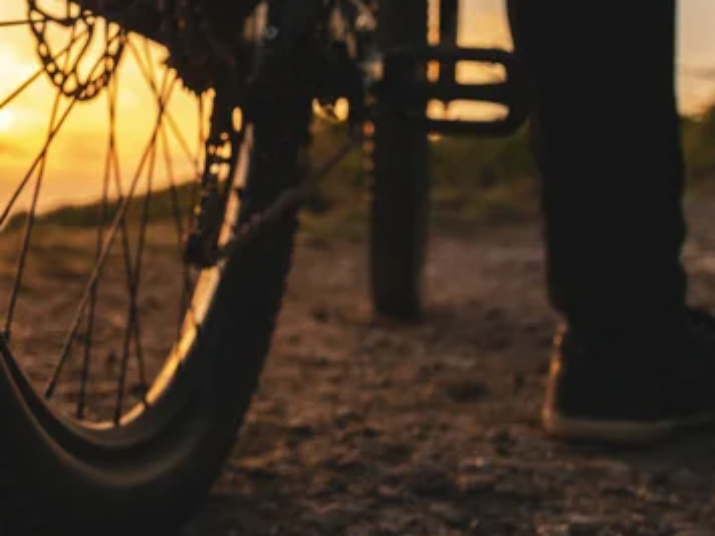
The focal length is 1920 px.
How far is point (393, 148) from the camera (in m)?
1.867
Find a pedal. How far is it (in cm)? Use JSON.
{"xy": [454, 89], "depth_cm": 148.9}
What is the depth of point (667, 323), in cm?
148.8
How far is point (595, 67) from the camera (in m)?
1.422
